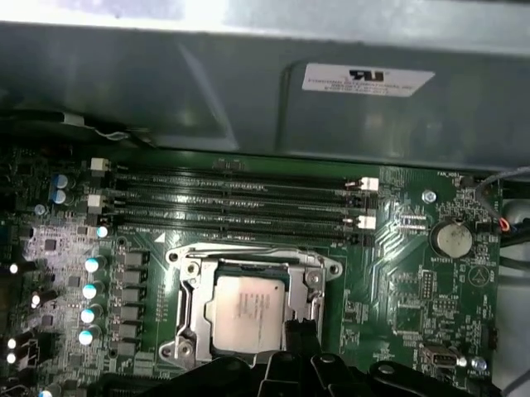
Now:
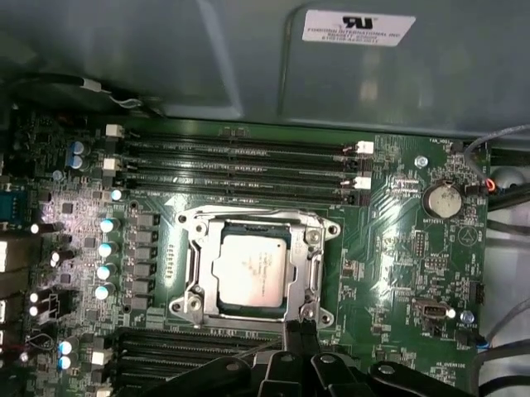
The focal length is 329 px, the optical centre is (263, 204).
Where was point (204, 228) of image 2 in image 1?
[196, 268]
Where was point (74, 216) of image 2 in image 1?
[58, 253]
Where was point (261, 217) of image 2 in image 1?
[257, 256]
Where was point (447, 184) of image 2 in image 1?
[457, 221]
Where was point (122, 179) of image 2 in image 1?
[109, 216]
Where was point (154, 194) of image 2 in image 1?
[143, 230]
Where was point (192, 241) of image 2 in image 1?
[183, 281]
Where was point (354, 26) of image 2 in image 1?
[363, 79]
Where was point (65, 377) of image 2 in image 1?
out of view
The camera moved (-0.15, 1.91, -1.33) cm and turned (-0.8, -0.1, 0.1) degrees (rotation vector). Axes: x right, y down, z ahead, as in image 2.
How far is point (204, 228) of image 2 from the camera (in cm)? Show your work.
Same point in image 1: (196, 268)
Lens distortion: small
Without the rotation = (196, 268) rotated by (0.8, 0.1, -0.1) degrees = (197, 263)
Disparity in y = 263 - 228 = 35 px
Pixels from centre = 263 - 204 = 59 px
Depth = (focal length · move down - pixels from centre · move ahead) / disparity = (329 · 1.91 - 59 · (-1.33)) / 35 = (628.39 - (-78.47)) / 35 = 706.86 / 35 = 20.2 cm
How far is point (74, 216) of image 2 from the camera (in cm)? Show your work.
Same point in image 1: (58, 253)
Lens distortion: small
Without the rotation = (58, 253) rotated by (0.8, 0.1, -0.1) degrees = (59, 249)
Disparity in y = 249 - 216 = 33 px
Pixels from centre = 249 - 204 = 45 px
Depth = (focal length · move down - pixels from centre · move ahead) / disparity = (329 · 1.91 - 45 · (-1.33)) / 33 = (628.39 - (-59.85)) / 33 = 688.24 / 33 = 20.9 cm
